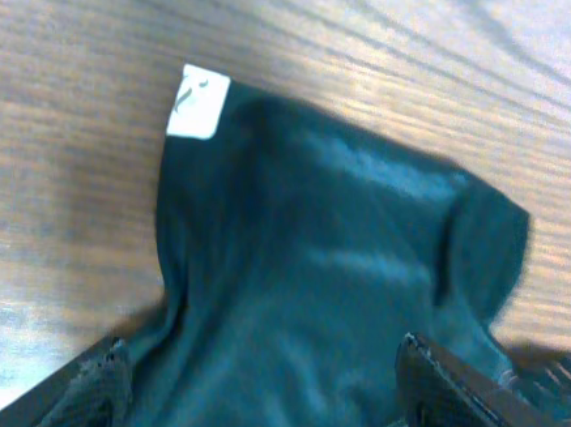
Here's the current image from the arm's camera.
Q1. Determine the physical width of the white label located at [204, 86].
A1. It measures about 1.9 centimetres.

